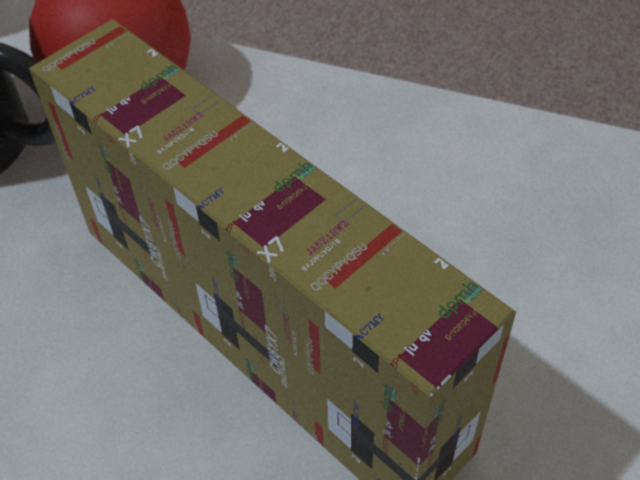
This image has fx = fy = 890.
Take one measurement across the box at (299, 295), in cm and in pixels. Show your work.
True size ~ 18.4 cm
Edge pixels: (44, 109), (482, 428)
Size in pixels = sqrt((482 - 44)**2 + (428 - 109)**2) = 542 px
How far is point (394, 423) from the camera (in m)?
0.249
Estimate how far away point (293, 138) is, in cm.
40.1
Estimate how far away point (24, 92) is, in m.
0.423
